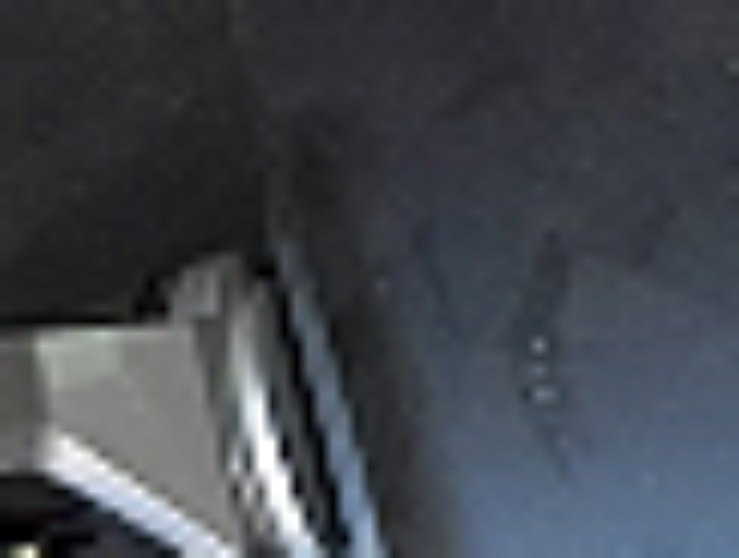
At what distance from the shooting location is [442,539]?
1.300 ft

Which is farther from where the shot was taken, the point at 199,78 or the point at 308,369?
the point at 199,78

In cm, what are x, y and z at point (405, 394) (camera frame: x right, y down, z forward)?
(1.2, 4.3, 40.8)

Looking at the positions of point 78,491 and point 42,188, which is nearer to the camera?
point 78,491

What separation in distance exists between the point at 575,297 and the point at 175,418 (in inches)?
6.58

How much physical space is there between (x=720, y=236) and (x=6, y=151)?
317 mm

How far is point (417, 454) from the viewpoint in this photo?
0.40 meters

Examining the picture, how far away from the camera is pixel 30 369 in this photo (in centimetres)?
24.6

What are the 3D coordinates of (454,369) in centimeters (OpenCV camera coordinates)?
(3.0, 3.4, 40.7)

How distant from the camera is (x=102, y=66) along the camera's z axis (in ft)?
1.63

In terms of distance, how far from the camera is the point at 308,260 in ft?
1.39

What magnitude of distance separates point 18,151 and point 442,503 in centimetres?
26.1

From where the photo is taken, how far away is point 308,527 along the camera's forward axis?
13.70 inches

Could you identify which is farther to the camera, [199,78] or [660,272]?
[199,78]

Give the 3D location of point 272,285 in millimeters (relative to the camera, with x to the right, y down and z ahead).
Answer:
(-35, 2, 379)

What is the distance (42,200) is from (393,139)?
0.17 meters

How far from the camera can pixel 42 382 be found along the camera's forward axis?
0.25 metres

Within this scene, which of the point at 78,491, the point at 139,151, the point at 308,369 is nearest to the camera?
the point at 78,491

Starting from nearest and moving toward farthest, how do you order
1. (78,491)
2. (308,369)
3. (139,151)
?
1. (78,491)
2. (308,369)
3. (139,151)

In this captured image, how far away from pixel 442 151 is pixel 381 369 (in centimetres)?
8.8

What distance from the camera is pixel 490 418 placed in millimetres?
402

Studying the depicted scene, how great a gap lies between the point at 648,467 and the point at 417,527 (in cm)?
8.3

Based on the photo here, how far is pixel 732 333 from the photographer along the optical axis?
15.46 inches
